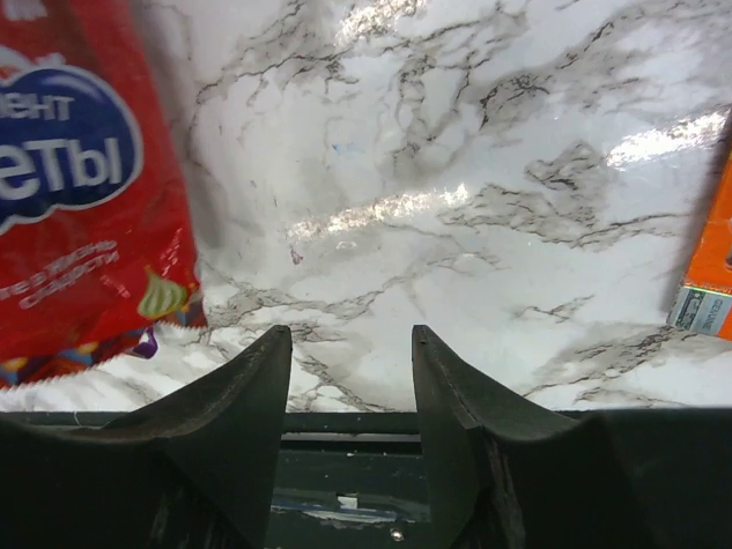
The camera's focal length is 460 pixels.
distance camera the spot at (607, 75)
(in cm) 15.5cm.
Which is the far one, the spot at (311, 410) or the spot at (209, 113)? The spot at (311, 410).
Which one is farther, camera-wise: the spot at (375, 305) or the spot at (585, 198)? The spot at (375, 305).
How far do you reckon the spot at (607, 75) is from the spot at (397, 268)? (in cm) 11.6cm.
